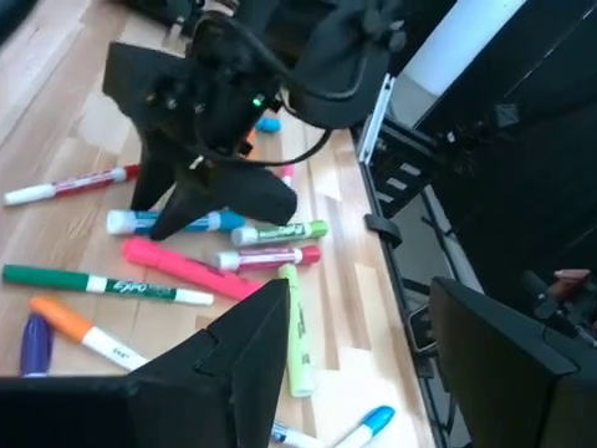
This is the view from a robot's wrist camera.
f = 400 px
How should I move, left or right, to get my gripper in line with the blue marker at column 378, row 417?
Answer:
right
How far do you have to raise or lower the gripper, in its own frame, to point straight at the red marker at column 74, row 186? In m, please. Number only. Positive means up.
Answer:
-0.021
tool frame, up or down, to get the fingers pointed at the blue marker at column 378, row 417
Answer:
down
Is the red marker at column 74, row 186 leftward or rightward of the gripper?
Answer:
left
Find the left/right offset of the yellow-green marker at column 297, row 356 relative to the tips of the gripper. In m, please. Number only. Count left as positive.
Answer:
0.034
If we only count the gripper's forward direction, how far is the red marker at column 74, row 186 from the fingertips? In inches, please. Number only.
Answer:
8.1
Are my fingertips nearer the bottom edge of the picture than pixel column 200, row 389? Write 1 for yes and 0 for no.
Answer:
0
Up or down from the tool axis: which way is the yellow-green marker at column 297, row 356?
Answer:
down
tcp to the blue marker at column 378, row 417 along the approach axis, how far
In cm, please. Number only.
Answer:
16.6
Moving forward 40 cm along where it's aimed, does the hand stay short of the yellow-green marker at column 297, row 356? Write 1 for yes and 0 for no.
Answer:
0
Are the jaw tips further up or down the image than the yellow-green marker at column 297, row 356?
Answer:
up
